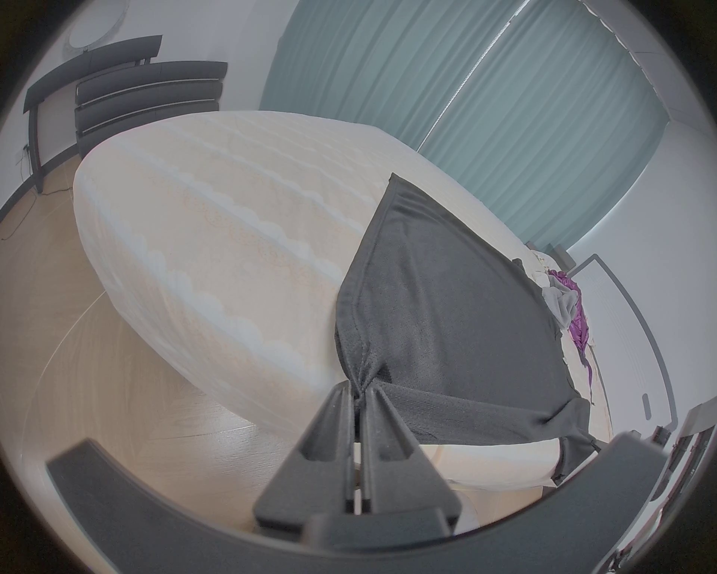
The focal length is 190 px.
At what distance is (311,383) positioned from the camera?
11.0 cm

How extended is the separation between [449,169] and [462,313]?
63.26 inches

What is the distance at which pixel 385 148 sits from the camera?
622 millimetres

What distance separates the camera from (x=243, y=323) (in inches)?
4.28

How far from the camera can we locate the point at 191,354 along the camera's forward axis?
12.2 cm

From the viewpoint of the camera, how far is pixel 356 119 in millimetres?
1310

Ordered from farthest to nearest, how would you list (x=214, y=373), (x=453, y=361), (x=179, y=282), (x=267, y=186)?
(x=267, y=186) → (x=453, y=361) → (x=214, y=373) → (x=179, y=282)

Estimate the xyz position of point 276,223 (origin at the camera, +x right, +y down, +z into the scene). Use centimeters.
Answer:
(-7.1, -5.5, 15.5)

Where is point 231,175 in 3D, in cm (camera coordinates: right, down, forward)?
(-13.3, -11.8, 16.3)

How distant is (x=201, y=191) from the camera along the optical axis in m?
0.13

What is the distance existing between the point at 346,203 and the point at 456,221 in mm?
256

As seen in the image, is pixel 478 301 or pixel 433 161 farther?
pixel 433 161

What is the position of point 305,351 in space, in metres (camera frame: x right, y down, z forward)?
(-0.033, 0.040, 0.116)

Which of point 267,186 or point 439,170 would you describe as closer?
point 267,186

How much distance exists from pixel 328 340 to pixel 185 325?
102 mm

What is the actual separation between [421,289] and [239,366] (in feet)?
0.54

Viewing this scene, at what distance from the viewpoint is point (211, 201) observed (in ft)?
0.44

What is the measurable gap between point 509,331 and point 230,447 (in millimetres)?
592

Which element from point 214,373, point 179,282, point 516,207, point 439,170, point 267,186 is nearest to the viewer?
point 179,282

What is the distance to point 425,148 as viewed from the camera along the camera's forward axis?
4.195 ft

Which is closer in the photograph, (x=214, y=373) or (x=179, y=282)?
(x=179, y=282)

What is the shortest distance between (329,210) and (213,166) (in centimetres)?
14.1

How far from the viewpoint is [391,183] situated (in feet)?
1.07
